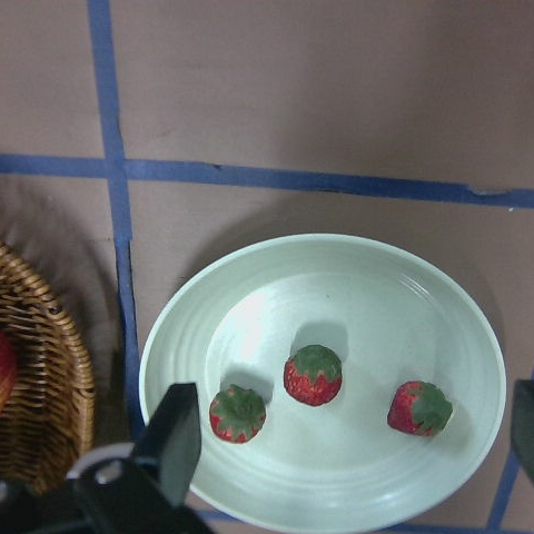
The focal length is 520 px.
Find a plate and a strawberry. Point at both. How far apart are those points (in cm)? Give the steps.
Plate: pixel (326, 467), depth: about 32.2 cm
Strawberry: pixel (312, 372), depth: about 26.6 cm
Offset in the image plane: about 7.1 cm
Depth offset = 32.2 - 26.6 = 5.6 cm
Straight-line distance = sqrt(offset in the image plane^2 + depth offset^2) = sqrt(7.1^2 + 5.6^2) = 9.0 cm
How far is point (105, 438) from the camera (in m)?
0.328
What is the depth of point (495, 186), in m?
0.256
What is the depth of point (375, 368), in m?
0.294
